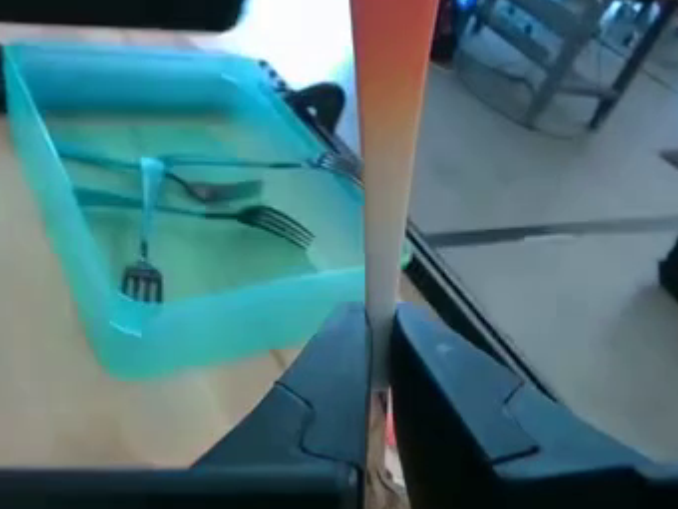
**Question:** Identify the one closer to the camera: point x=529, y=294 or point x=661, y=194.
**Answer:** Point x=529, y=294.

**Question:** Estimate the camera's range to point x=673, y=396.
**Answer:** Approximately 1.97 m.

**Question:** Tell me the distance from the camera to point x=439, y=222.
**Answer:** Approximately 2.29 m.

**Question:** Is point x=481, y=68 nearer to the point the photo was taken from than point x=32, y=142?
**Answer:** No.

**Question:** How far does point x=296, y=320 lie from the point of view of this shot?
**Answer:** Approximately 0.37 m.

**Question:** how far point x=296, y=320 from point x=481, y=68
**Answer:** Approximately 3.56 m.

